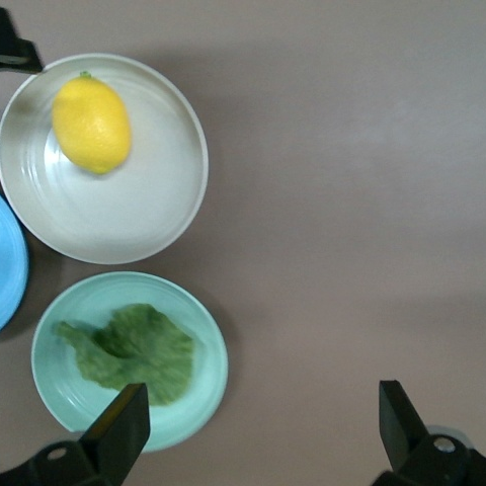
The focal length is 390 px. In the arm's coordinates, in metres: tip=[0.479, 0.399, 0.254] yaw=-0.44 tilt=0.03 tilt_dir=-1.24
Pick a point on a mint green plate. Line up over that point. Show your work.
Mint green plate: pixel (73, 399)
Going straight down, the gripper lands at: (274, 267)
Error right in the image ≈ -0.218 m
Error up in the image ≈ -0.137 m
Image right, in the arm's axes = (cos(yaw), sin(yaw)) = (cos(-0.44), sin(-0.44)) = (0.905, -0.426)
Image up, in the arm's axes = (-sin(yaw), cos(yaw)) = (0.426, 0.905)
Move = error right * image right + error up * image up = -0.218 * (0.905, -0.426) + (-0.137) * (0.426, 0.905) = (-0.256, -0.031) m
Target = tip + move = (0.479, 0.399) + (-0.256, -0.031) = (0.223, 0.368) m
Distance to move = sqrt((-0.256)^2 + (-0.031)^2) = 0.258 m
Lined up before moving (within 0.02 m)? 0.258 >= 0.02, so no
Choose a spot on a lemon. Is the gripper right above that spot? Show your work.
Lemon: pixel (91, 127)
Going straight down, the gripper lands at: (274, 267)
Error right in the image ≈ -0.159 m
Error up in the image ≈ 0.142 m
Image right, in the arm's axes = (cos(yaw), sin(yaw)) = (cos(-0.44), sin(-0.44)) = (0.905, -0.426)
Image up, in the arm's axes = (-sin(yaw), cos(yaw)) = (0.426, 0.905)
Move = error right * image right + error up * image up = -0.159 * (0.905, -0.426) + 0.142 * (0.426, 0.905) = (-0.083, 0.196) m
Target = tip + move = (0.479, 0.399) + (-0.083, 0.196) = (0.396, 0.595) m
Distance to move = sqrt((-0.083)^2 + 0.196^2) = 0.213 m
Lined up (within 0.02 m)? 0.213 >= 0.02, so no
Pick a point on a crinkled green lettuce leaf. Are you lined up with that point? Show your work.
Crinkled green lettuce leaf: pixel (141, 348)
Going straight down, the gripper lands at: (274, 267)
Error right in the image ≈ -0.143 m
Error up in the image ≈ -0.083 m
Image right, in the arm's axes = (cos(yaw), sin(yaw)) = (cos(-0.44), sin(-0.44)) = (0.905, -0.426)
Image up, in the arm's axes = (-sin(yaw), cos(yaw)) = (0.426, 0.905)
Move = error right * image right + error up * image up = -0.143 * (0.905, -0.426) + (-0.083) * (0.426, 0.905) = (-0.165, -0.014) m
Target = tip + move = (0.479, 0.399) + (-0.165, -0.014) = (0.314, 0.385) m
Distance to move = sqrt((-0.165)^2 + (-0.014)^2) = 0.166 m
Lined up (within 0.02 m)? 0.166 >= 0.02, so no
